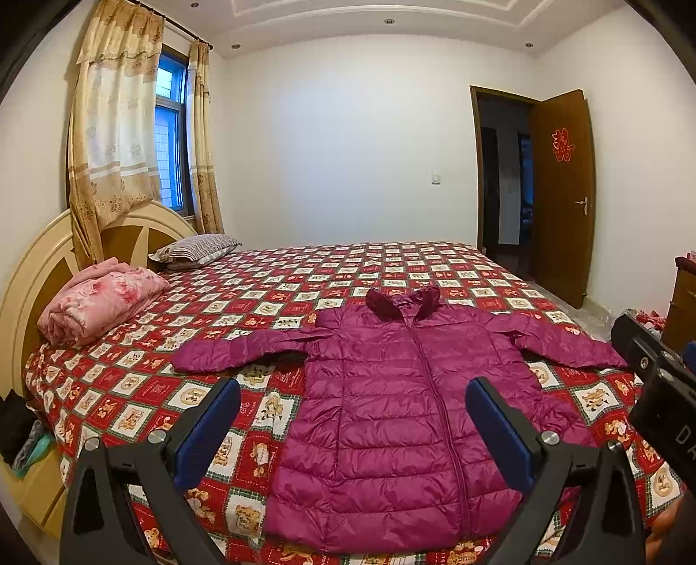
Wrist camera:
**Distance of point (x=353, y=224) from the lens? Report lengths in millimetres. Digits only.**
2470

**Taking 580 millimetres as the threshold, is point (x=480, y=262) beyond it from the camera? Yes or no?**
Yes

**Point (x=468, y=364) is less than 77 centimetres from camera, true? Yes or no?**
Yes

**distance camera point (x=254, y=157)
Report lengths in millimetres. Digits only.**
2279

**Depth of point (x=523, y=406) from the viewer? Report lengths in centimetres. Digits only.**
31.7

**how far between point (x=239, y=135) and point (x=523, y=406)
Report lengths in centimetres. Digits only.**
280.3

